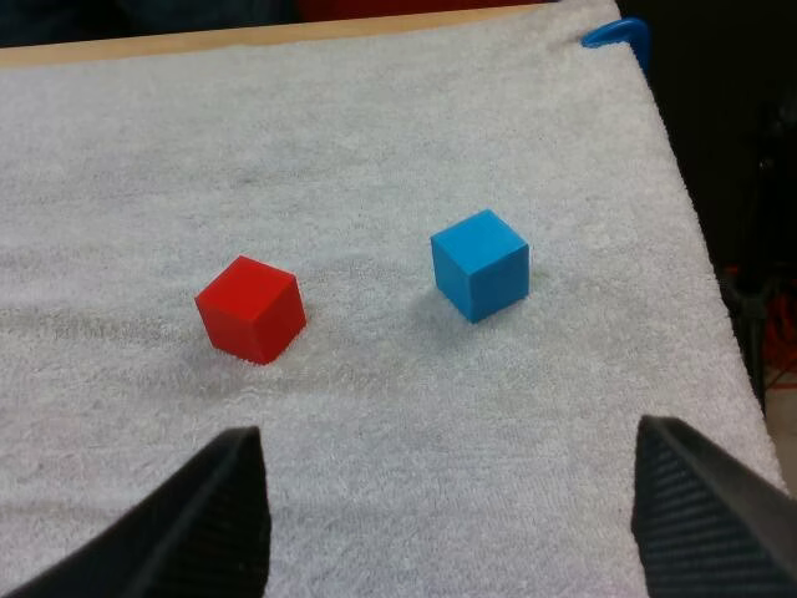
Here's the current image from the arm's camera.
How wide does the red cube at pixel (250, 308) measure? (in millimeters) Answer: Somewhere near 60 millimeters.
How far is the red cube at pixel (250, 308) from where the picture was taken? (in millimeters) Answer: The depth is 393 millimeters.
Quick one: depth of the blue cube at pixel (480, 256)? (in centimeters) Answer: I'd say 40.3 centimeters.
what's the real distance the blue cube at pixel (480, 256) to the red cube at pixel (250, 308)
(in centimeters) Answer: The distance is about 12.3 centimeters.
